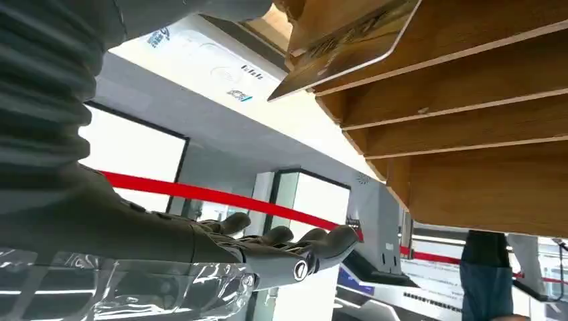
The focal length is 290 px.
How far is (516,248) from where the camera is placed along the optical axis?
8.664ft

